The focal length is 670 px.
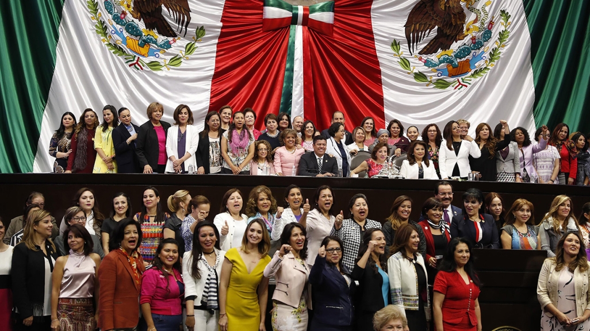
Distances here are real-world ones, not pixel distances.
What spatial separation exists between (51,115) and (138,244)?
16.1ft

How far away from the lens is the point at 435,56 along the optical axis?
10.4m

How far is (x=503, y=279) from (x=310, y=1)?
602 centimetres

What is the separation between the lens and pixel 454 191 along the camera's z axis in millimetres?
6816

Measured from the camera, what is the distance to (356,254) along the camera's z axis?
17.5ft

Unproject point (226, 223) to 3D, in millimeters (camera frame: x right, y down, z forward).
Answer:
(-564, 478, 5516)

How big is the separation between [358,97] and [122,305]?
6.13 metres

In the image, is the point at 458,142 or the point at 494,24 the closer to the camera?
the point at 458,142

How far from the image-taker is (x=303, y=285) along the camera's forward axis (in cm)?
505

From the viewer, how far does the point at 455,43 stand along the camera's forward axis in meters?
10.4

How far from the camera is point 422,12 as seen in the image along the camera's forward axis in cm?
1036

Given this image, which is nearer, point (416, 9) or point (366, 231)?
point (366, 231)

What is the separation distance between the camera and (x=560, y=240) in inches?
222

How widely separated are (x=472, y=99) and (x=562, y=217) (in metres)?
4.33

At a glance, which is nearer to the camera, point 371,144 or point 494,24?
point 371,144

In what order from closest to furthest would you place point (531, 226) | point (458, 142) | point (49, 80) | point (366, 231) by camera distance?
point (366, 231), point (531, 226), point (458, 142), point (49, 80)

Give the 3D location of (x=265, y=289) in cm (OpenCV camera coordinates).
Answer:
(-23, 95, 510)

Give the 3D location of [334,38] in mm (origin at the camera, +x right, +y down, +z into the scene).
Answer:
(600, -1940, 10156)

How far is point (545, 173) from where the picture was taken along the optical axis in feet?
27.2

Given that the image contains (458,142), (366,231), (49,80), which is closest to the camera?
(366,231)

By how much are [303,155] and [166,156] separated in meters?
1.55

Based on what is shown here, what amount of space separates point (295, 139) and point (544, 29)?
5.36 metres

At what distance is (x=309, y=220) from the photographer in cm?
548
